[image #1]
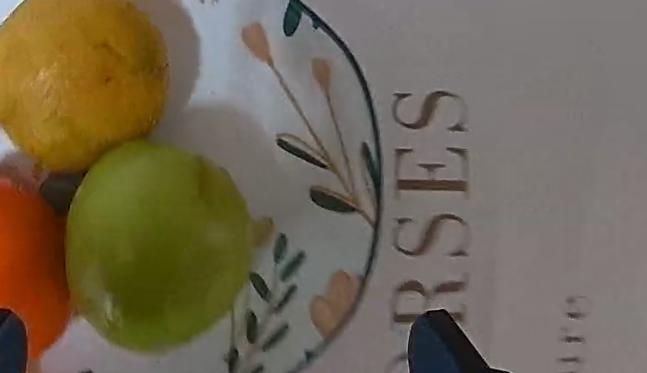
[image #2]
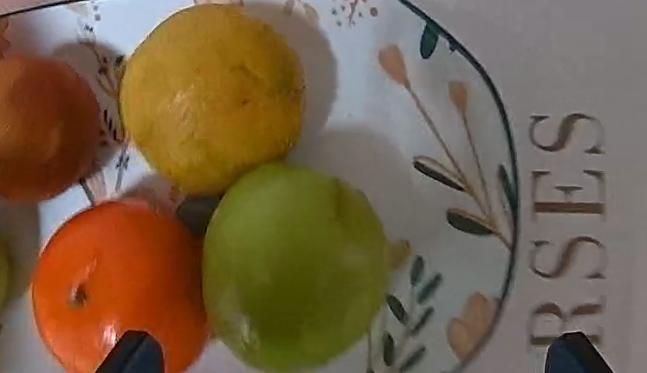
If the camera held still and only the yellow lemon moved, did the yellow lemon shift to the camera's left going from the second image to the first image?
yes
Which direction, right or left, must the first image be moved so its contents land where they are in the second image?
right
